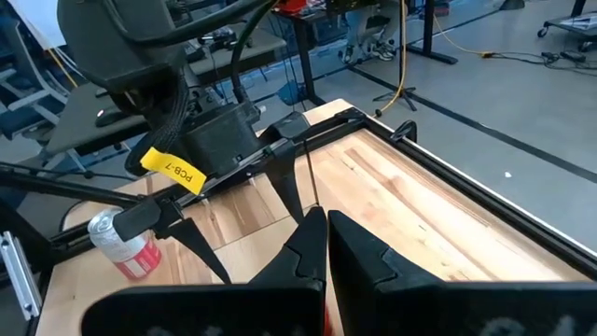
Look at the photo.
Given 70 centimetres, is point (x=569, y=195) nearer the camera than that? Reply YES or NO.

NO.

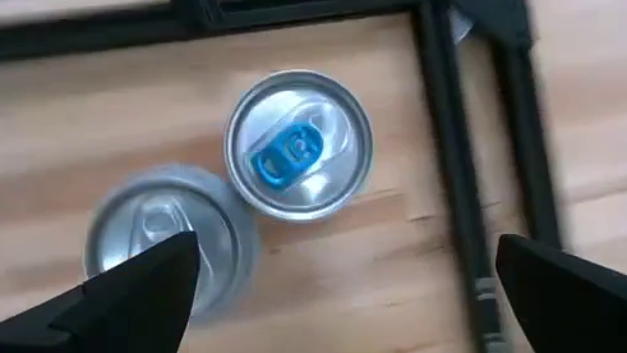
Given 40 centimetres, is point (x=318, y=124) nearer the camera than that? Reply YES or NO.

YES.

